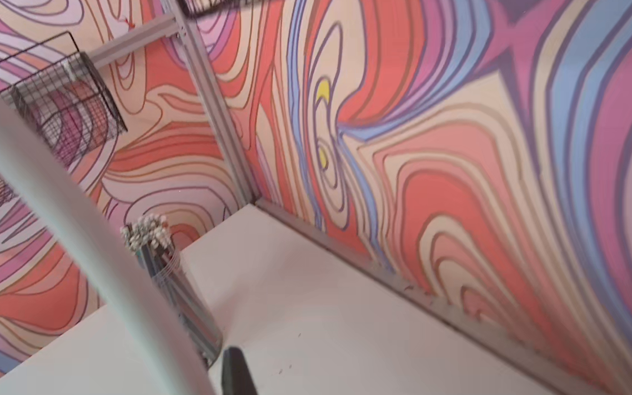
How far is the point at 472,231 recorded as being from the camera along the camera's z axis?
441 millimetres

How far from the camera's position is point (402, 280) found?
55.0 cm

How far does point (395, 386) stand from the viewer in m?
0.425

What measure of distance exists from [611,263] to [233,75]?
516 mm

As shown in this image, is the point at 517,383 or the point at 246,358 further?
the point at 246,358

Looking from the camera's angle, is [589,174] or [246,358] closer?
[589,174]

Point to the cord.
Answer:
(23, 147)

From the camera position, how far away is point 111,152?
0.616 meters

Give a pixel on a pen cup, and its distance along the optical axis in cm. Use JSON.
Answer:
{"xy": [171, 279], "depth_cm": 41.8}

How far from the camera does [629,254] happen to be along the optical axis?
0.347m

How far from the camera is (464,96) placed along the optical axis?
1.203ft

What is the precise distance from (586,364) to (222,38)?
576mm

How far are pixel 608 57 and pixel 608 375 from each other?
10.38 inches

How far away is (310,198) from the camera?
65.5 cm

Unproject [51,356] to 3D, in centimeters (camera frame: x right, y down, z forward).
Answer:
(-43.3, 24.9, 54.9)

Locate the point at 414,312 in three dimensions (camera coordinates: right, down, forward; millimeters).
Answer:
(102, 120, 490)

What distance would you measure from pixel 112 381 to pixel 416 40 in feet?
1.771

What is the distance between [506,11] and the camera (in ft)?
1.004

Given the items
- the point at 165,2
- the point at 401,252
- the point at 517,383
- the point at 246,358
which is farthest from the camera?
the point at 165,2
